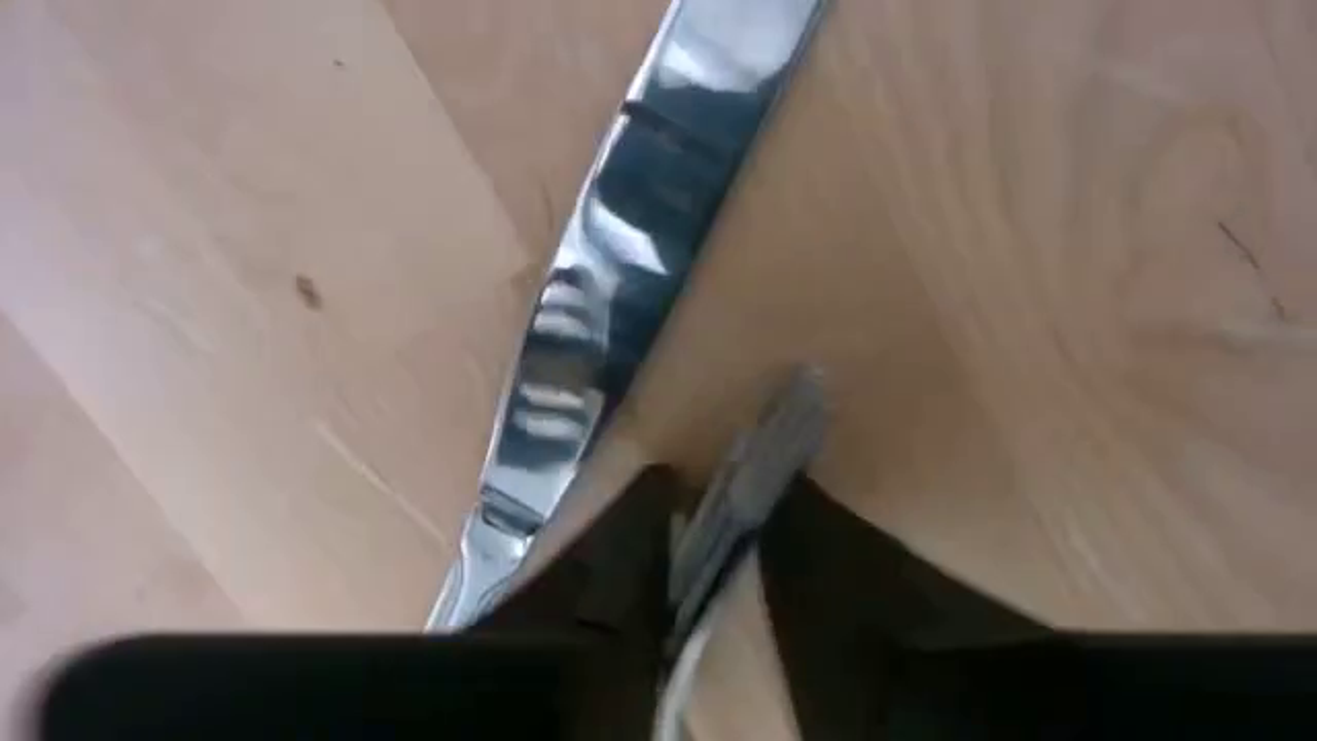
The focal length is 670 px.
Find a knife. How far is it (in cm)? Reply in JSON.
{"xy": [729, 42], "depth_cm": 8.5}
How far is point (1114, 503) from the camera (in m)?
0.095
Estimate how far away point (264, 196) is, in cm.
10.2
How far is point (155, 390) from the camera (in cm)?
11.7
